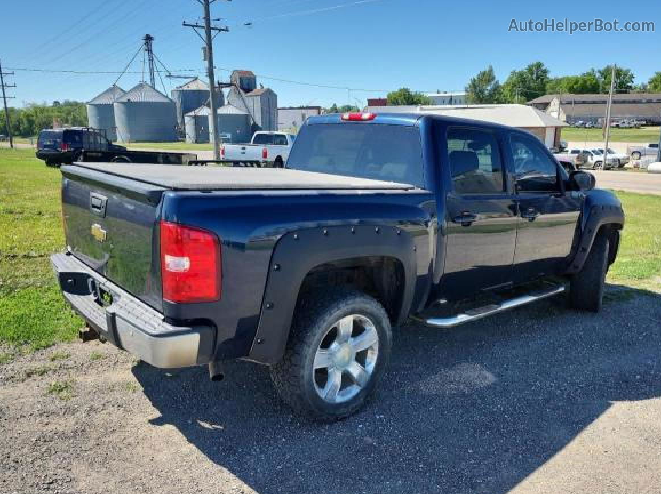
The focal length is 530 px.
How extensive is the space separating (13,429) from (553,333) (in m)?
4.39

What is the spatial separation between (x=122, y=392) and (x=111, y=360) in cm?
55

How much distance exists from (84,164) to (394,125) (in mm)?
2278

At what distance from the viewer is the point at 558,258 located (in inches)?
197

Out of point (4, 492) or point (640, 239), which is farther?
point (640, 239)

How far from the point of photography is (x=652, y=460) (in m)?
3.06

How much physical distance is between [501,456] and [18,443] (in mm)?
2718

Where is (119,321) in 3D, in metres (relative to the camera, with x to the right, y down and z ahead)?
(-1.08, 0.38, 2.70)

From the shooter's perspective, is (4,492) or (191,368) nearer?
(4,492)

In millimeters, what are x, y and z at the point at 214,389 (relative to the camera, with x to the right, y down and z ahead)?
(-794, 981, 3629)

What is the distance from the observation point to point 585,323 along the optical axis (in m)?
5.29

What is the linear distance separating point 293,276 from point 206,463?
3.67ft

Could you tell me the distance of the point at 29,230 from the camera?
28.3 ft

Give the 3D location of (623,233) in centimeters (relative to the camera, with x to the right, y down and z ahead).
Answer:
(567, -25, 1032)

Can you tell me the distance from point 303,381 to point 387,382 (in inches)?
40.4

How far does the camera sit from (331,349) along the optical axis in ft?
10.5

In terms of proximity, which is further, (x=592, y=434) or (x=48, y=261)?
(x=48, y=261)

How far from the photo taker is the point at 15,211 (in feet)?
34.5

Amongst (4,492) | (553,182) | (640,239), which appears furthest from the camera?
(640,239)

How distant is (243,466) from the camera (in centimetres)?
285

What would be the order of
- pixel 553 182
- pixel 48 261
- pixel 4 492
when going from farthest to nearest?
1. pixel 48 261
2. pixel 553 182
3. pixel 4 492

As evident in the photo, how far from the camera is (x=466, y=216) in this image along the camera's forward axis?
3832 mm

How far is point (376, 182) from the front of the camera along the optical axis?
3777 millimetres
